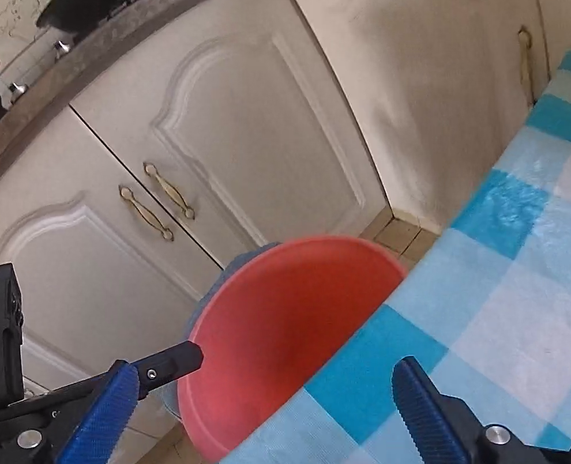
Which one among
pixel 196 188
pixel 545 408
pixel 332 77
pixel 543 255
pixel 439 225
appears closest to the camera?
pixel 545 408

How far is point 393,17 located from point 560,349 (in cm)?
49.7

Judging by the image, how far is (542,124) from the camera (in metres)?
0.199

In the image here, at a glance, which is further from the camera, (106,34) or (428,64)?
(428,64)

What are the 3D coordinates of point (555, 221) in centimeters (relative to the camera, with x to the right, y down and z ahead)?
(14.5, -1.0, 15.1)

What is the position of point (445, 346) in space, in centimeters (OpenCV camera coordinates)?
(7.1, 4.8, 14.0)

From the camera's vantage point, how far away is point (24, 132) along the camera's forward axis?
374 mm

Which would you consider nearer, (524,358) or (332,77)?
(524,358)

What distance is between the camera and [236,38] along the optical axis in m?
0.527

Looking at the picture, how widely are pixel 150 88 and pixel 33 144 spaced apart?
191 mm

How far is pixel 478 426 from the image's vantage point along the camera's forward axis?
7.1cm

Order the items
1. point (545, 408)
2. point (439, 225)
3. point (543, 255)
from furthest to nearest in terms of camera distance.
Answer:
point (439, 225), point (543, 255), point (545, 408)

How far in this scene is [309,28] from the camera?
594mm

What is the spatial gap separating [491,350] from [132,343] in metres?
0.623

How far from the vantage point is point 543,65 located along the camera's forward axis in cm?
31.5

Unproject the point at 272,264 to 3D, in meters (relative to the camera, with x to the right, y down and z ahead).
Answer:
(-0.013, 0.033, 0.355)

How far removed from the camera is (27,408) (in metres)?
0.121

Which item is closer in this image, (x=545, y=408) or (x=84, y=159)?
(x=545, y=408)

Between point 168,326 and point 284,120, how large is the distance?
0.445 meters

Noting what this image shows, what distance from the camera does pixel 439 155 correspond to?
1.989 feet

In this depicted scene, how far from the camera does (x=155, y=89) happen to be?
0.483 metres

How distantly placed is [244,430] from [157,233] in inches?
14.33

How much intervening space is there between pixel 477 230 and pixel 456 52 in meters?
0.373
